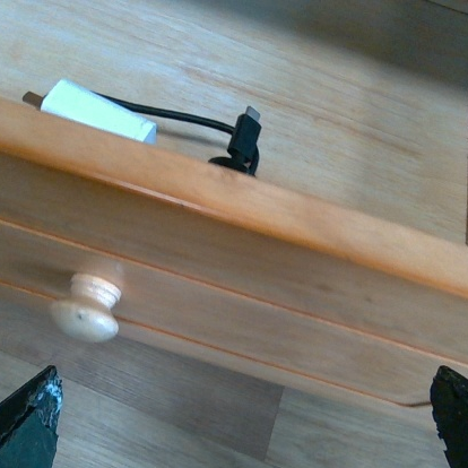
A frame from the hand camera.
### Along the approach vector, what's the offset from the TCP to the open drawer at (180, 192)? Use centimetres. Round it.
About 2 cm, forward only.

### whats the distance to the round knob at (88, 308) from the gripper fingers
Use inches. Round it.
My estimate: 3 in.

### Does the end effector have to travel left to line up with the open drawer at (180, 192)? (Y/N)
Y

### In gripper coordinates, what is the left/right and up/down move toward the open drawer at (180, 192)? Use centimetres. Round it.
It's 1 cm left and 4 cm up.

